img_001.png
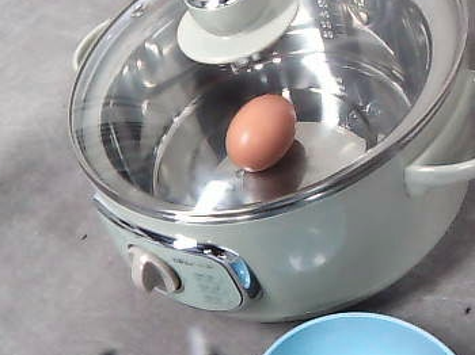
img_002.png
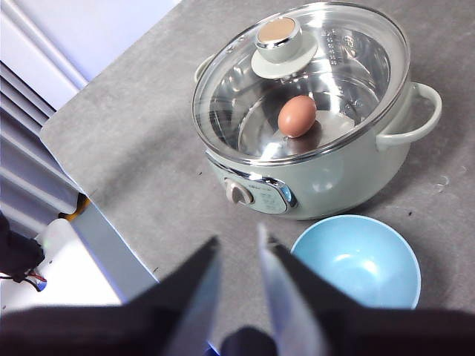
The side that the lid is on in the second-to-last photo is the right.
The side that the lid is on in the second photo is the right.
